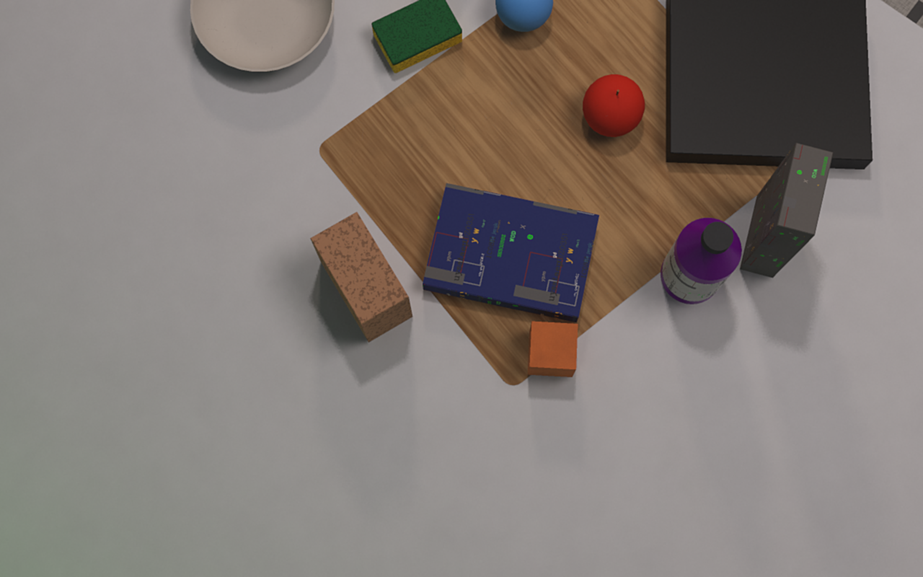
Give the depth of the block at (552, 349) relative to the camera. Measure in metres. about 1.28 m
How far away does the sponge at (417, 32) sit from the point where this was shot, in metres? about 1.39 m
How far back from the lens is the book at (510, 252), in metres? about 1.33 m
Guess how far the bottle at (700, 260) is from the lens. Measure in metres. about 1.23 m
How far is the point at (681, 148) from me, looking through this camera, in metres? about 1.36 m
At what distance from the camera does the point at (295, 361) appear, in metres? about 1.33 m
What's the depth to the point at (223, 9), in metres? about 1.43 m
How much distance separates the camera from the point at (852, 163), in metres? about 1.36 m
